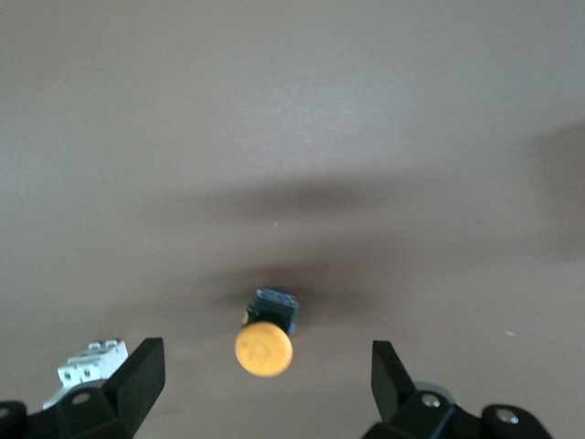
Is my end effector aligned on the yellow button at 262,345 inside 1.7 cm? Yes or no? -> No.
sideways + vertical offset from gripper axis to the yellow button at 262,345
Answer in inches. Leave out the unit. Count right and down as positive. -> (-0.4, 1.3)
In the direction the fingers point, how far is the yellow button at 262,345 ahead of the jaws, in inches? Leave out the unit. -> 2.9
